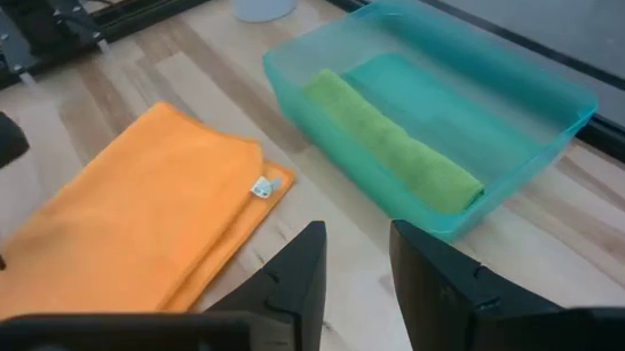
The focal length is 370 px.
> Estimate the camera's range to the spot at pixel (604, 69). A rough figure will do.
166 cm
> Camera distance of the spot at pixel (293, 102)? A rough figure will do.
37 cm
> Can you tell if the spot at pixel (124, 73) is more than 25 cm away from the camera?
Yes
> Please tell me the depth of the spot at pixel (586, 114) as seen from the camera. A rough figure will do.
29 cm
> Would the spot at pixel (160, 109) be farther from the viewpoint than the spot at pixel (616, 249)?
Yes
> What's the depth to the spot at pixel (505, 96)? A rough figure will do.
38 cm
